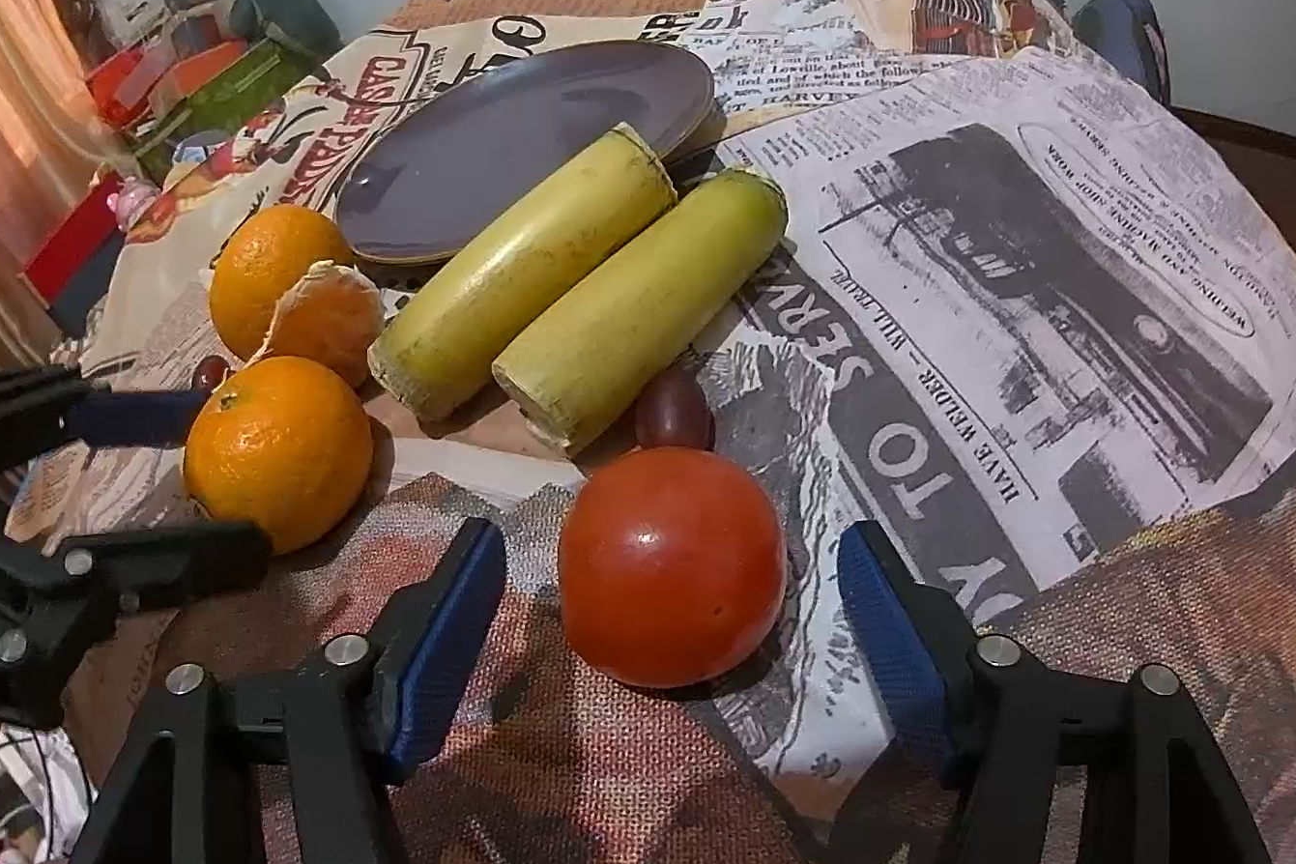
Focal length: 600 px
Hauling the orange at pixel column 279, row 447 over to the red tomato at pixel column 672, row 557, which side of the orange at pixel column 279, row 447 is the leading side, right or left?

right

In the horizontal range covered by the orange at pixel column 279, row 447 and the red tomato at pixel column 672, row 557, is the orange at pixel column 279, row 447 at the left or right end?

left

